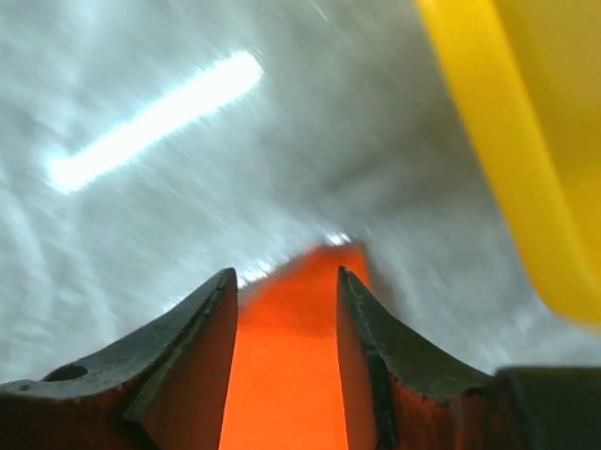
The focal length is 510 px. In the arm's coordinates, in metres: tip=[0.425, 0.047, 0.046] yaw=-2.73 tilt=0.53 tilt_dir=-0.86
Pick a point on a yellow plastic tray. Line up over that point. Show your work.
Yellow plastic tray: at (566, 16)
Going straight down, the gripper lands at: (305, 237)
Gap right in the image ~ 0.074 m
Gap up in the image ~ 0.072 m
Image right, in the arm's axes = (cos(yaw), sin(yaw)) = (cos(-2.73), sin(-2.73)) = (-0.916, -0.400)
Image up, in the arm's axes = (-sin(yaw), cos(yaw)) = (0.400, -0.916)
Move = gap right * image right + gap up * image up = 0.074 * (-0.916, -0.400) + 0.072 * (0.400, -0.916) = (-0.039, -0.096) m
Target = tip + move = (0.425, 0.047) + (-0.039, -0.096) = (0.386, -0.049) m
Distance to move = sqrt((-0.039)**2 + (-0.096)**2) = 0.104 m
Lined up already (within 0.02 m)? 0.104 >= 0.02, so no
